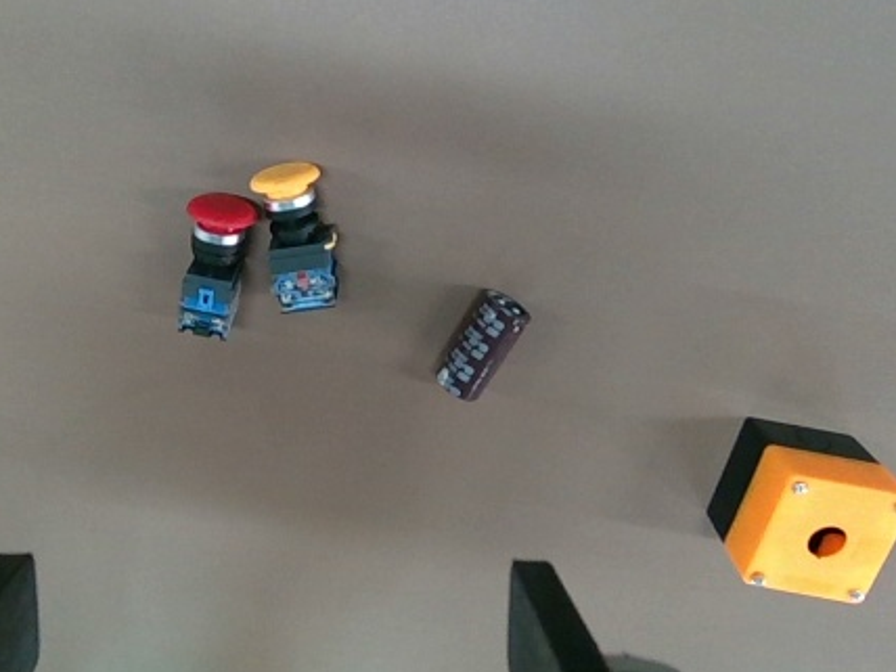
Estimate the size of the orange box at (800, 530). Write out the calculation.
Actual size ≈ 10.2 cm
Opposite edges: (776, 588), (841, 433)
Apparent size = √((841 − 776)² + (588 − 433)²) = 168 px
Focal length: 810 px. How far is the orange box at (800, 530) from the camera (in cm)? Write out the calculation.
Distance from the camera = focal length × actual size ÷ apparent size = 810 × 10.2 ÷ 168 = 49.2 cm
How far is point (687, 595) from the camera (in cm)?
55.4
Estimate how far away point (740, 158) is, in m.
0.441
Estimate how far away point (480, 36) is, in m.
0.426
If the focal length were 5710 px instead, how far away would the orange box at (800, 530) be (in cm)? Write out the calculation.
Distance from the camera = focal length × actual size ÷ apparent size = 5710 × 10.2 ÷ 168 = 346.7 cm
